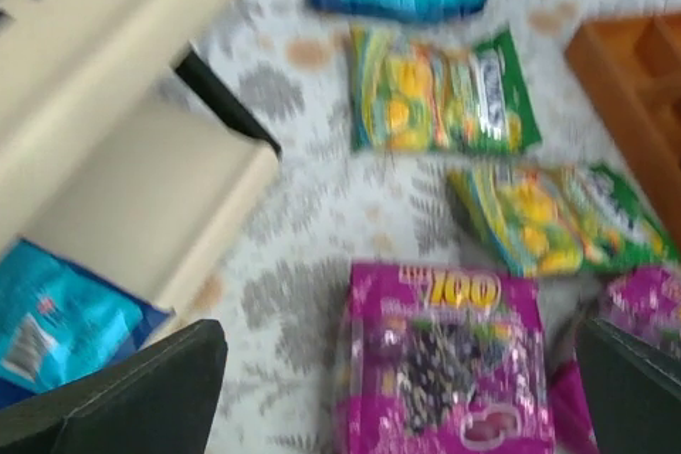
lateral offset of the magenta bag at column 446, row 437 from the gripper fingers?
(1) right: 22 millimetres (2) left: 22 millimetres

(1) right: 22 millimetres

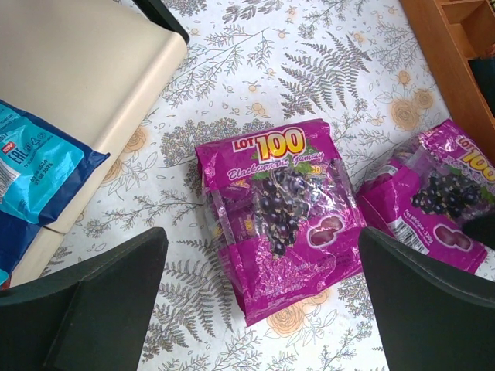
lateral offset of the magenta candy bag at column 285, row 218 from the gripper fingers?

Right: 16 millimetres.

